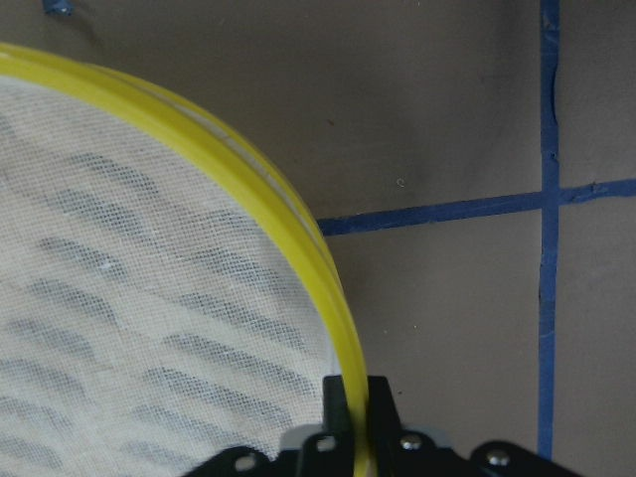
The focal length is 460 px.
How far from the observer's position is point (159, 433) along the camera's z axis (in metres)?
0.17

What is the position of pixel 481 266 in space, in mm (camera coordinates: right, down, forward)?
(92, 16, 265)

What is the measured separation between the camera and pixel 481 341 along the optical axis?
277 mm

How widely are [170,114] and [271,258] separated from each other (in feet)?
0.19

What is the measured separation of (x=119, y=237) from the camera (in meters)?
0.15

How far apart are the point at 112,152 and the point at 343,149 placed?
126mm

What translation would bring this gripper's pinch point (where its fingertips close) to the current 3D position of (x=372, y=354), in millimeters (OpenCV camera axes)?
(19, 11, 113)

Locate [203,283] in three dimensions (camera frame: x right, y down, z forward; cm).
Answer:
(-4.0, 1.6, 16.0)

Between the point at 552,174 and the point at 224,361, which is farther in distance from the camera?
the point at 552,174

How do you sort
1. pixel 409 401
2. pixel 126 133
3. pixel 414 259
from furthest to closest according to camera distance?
1. pixel 409 401
2. pixel 414 259
3. pixel 126 133

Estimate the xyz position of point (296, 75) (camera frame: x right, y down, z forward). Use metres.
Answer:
(-0.012, -0.082, 0.232)

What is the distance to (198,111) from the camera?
139mm

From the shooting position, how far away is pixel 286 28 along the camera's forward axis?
8.91 inches

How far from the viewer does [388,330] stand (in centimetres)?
27.0

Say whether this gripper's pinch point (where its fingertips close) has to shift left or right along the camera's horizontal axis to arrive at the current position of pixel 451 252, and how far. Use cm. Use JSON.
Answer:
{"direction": "right", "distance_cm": 6.3}

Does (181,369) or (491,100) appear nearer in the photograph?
(181,369)

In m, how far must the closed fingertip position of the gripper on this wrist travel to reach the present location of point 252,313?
0.05

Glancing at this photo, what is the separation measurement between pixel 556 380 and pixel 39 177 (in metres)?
0.30

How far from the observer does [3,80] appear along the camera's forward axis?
0.13 meters

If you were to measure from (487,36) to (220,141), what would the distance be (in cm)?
17.6

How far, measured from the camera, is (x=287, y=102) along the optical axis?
0.23m

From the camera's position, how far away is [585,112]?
247 millimetres

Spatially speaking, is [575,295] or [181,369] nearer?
[181,369]

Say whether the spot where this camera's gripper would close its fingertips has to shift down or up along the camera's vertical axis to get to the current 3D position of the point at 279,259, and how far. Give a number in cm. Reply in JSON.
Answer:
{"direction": "up", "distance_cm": 5.1}

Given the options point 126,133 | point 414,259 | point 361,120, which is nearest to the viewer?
point 126,133

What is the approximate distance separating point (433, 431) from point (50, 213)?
5.35 inches

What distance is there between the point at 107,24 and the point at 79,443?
18.6 cm
